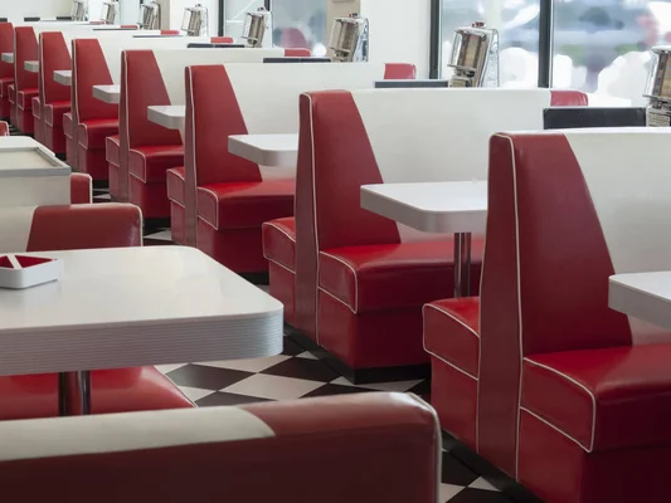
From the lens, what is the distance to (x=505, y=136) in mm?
2827

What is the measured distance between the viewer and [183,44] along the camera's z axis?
8.49 meters

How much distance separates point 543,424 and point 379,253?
1.27m

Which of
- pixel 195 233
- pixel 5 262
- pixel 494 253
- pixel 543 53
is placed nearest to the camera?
pixel 5 262

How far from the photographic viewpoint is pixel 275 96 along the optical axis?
5397mm

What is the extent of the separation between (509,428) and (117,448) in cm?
210

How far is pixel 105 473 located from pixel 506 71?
253 inches

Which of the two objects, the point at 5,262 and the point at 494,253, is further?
the point at 494,253

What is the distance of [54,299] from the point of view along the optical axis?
1869 millimetres

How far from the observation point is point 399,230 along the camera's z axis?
410 cm

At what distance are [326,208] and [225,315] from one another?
2297 millimetres

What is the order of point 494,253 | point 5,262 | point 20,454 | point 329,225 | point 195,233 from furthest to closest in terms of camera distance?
point 195,233 → point 329,225 → point 494,253 → point 5,262 → point 20,454

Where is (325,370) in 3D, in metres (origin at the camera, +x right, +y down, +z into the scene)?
(-0.03, 0.40, 4.07)

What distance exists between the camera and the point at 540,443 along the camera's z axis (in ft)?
9.03

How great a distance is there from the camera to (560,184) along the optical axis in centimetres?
283

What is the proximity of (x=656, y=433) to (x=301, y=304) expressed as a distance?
1914 mm

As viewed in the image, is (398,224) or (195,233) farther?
(195,233)

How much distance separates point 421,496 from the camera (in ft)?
3.23

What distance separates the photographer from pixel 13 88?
444 inches

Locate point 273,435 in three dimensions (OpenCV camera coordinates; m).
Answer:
(-0.05, 0.14, 0.93)

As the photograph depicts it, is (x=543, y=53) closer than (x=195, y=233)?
No

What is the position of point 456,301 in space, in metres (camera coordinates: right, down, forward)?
(0.33, 0.14, 3.31)

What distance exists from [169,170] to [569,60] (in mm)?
2204
